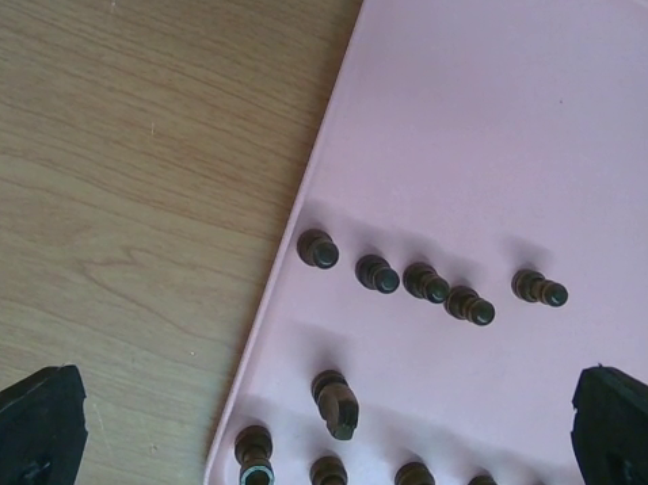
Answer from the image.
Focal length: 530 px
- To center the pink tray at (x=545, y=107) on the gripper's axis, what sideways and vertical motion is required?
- Right: 10.4 centimetres and up: 0.9 centimetres
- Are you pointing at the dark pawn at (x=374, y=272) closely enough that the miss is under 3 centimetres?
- Nope
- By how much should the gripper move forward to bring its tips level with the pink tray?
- Around 17.9 centimetres
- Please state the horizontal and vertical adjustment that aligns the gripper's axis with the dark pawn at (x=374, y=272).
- Right: 1.9 centimetres and down: 4.6 centimetres
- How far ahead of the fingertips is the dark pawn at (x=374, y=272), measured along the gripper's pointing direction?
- Around 11.8 centimetres
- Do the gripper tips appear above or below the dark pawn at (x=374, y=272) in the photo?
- Below
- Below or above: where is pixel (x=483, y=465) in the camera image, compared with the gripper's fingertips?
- Below
